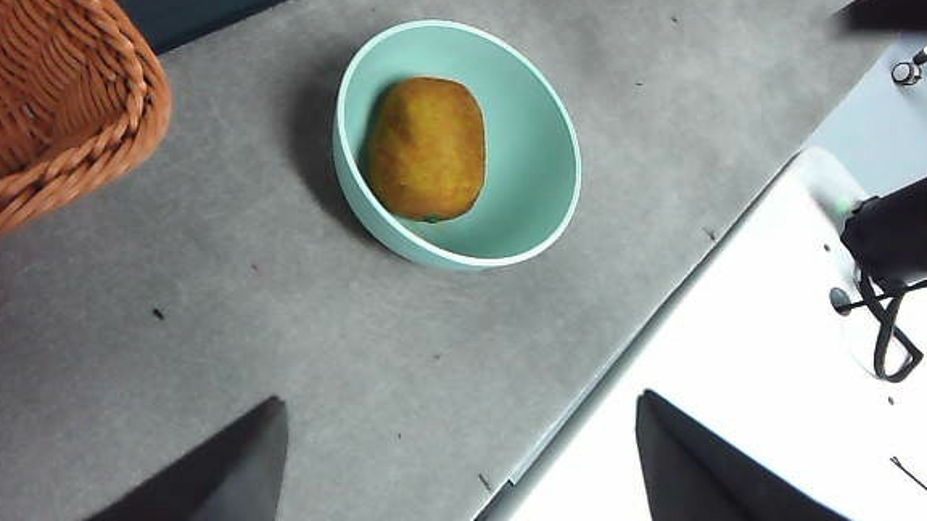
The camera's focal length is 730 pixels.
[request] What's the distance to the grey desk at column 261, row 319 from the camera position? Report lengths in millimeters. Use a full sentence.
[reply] The grey desk at column 261, row 319 is at a depth of 311 mm.
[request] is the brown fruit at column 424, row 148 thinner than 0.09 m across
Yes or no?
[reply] Yes
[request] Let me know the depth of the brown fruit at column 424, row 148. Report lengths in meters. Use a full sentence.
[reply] The brown fruit at column 424, row 148 lies at roughly 0.324 m from the camera.
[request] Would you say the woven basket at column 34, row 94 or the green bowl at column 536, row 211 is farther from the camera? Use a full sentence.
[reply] Looking at the woven basket at column 34, row 94 and the green bowl at column 536, row 211, the one further back is the green bowl.
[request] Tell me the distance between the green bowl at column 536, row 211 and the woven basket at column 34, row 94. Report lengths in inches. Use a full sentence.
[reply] Between the green bowl at column 536, row 211 and the woven basket at column 34, row 94, the distance is 8.6 in.
